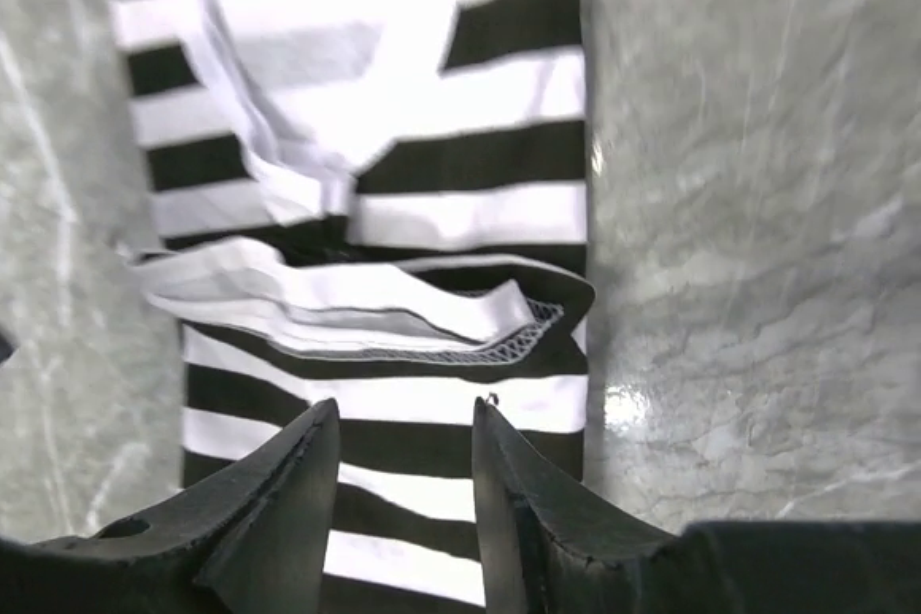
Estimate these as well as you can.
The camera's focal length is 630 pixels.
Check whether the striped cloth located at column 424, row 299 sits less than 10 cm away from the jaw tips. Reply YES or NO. YES
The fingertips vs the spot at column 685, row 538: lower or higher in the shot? higher
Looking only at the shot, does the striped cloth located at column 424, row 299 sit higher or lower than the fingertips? higher
